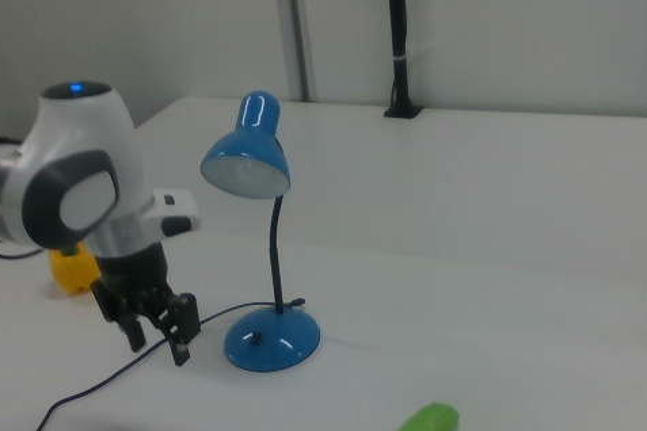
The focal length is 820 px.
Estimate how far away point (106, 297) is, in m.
0.990
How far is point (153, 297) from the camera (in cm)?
93.5
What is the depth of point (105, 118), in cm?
79.8
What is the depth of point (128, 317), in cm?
98.3
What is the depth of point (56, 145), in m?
0.767
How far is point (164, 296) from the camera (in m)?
0.937
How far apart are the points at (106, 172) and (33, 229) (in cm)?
9.0
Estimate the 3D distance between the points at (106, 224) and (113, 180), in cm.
6.6
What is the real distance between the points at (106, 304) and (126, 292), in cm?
9.0
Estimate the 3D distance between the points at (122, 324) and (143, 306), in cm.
7.2
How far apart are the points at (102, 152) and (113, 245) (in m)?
0.112
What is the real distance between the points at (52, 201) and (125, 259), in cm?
16.0
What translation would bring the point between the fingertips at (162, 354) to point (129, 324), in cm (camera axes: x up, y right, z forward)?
3.8, -3.7, -1.4
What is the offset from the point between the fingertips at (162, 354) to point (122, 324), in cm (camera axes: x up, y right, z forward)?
3.8, -4.4, -1.9
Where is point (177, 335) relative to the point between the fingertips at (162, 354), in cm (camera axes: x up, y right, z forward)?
2.7, 2.7, -5.4
